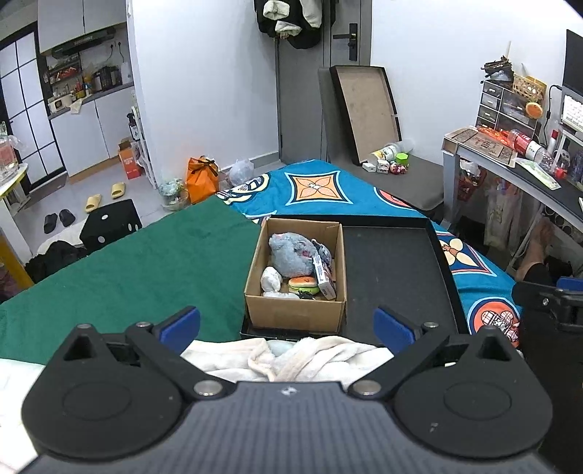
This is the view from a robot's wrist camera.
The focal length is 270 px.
Depth estimate for the cream blanket @ x=292, y=359, please. In centimeters, please. Number only. Answer: 33.1
Depth estimate for the black tray @ x=397, y=269, please. In centimeters, please. Number only. Answer: 53.5
Depth estimate for the burger toy @ x=303, y=284, please. In centimeters, please. Number only. Answer: 46.4
Depth estimate for the blue patterned sheet @ x=328, y=189, please. In centimeters, please. Number only. Answer: 78.3
Depth estimate for the small packet @ x=323, y=275, please. In centimeters, please. Number only. Answer: 45.3
Depth estimate for the point at x=186, y=44, please. In centimeters, please. Number only. Answer: 112.6
Tell me the distance between the cream blanket @ x=292, y=359 and the blue patterned sheet @ x=328, y=189. In centimeters, please. Number only. Answer: 56.0
Can you tell how far the box @ x=295, y=310 is from the camera in centimeters? Number only. Answer: 38.5
